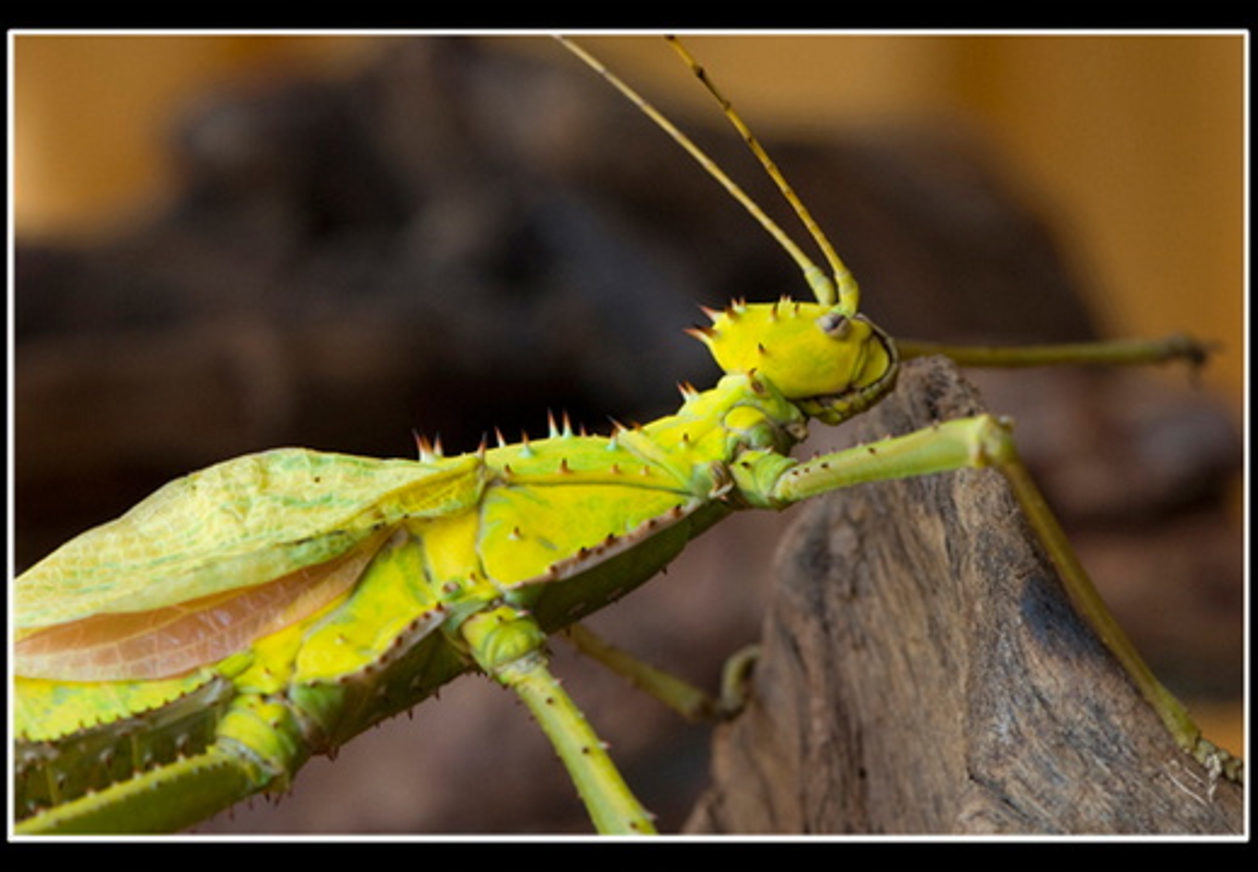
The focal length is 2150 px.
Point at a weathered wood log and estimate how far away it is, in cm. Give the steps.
Position in the image: (941, 674)
Endpoints: (776, 568), (1237, 829)
Apparent span = √((1237 − 776)² + (829 − 568)²) = 530 px
True span ≈ 5.8 cm
Distance = focal length × true span / apparent span = 2150 × 5.8 / 530 = 23.5 cm
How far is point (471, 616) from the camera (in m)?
0.21
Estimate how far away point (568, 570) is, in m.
0.21
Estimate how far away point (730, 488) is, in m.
0.22
